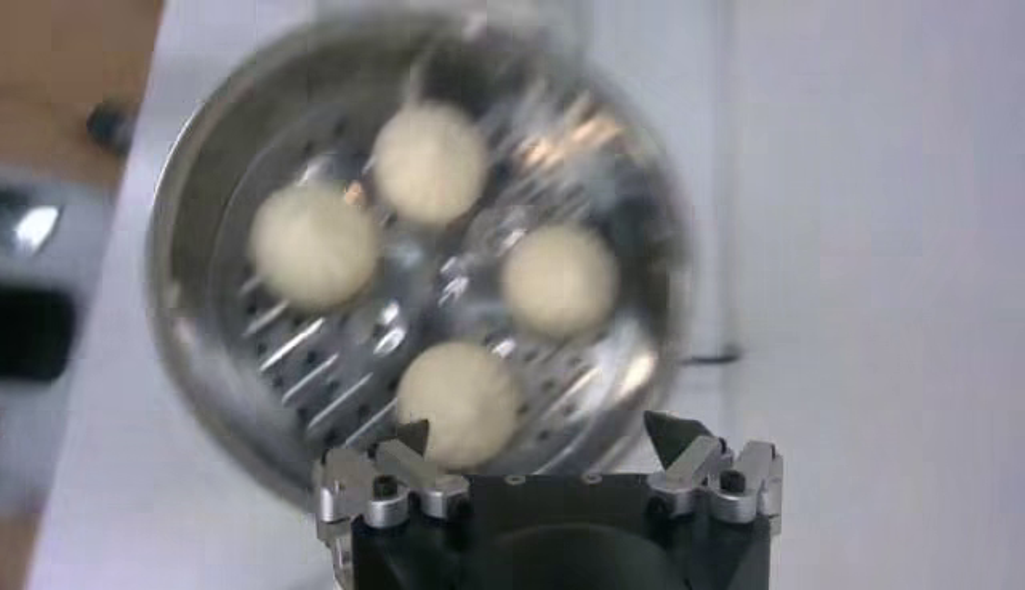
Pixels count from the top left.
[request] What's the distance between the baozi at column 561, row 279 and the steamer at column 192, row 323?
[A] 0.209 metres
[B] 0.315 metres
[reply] A
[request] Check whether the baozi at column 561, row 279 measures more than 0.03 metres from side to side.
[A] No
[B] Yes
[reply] B
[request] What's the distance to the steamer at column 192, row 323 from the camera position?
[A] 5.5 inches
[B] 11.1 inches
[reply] B
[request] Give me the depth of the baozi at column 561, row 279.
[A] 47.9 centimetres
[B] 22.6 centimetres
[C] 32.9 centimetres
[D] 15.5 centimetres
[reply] C
